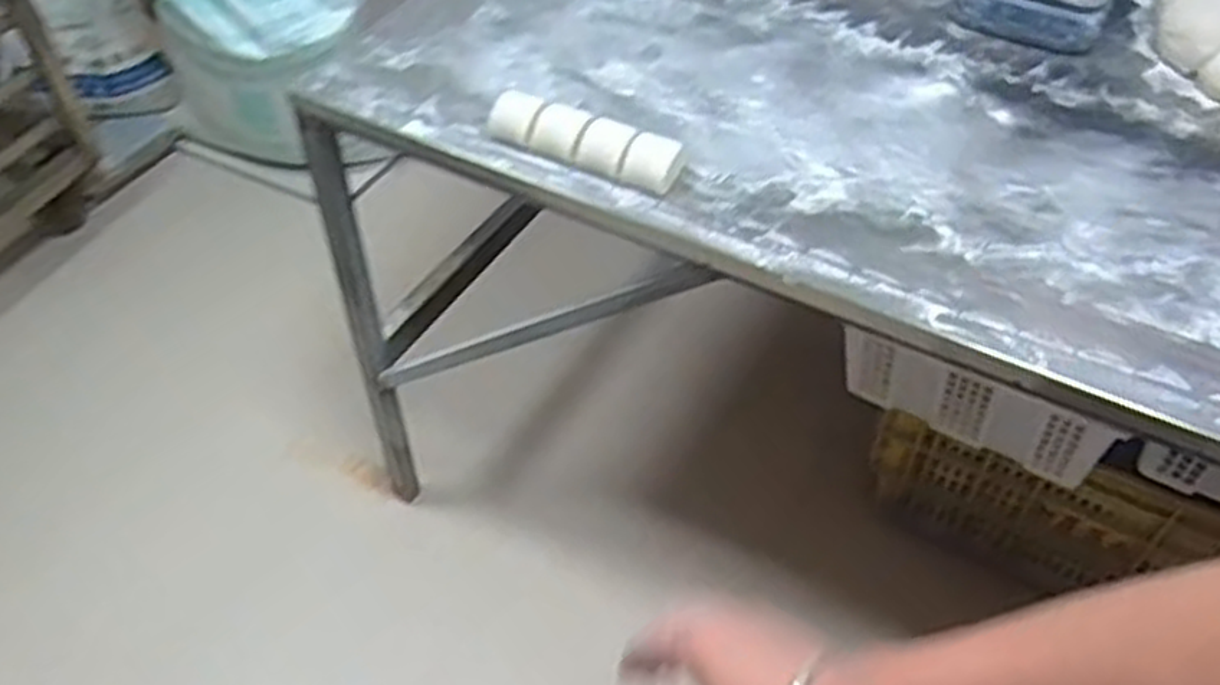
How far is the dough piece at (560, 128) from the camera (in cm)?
95.6
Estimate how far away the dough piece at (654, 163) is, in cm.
92.3
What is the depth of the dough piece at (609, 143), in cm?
93.9
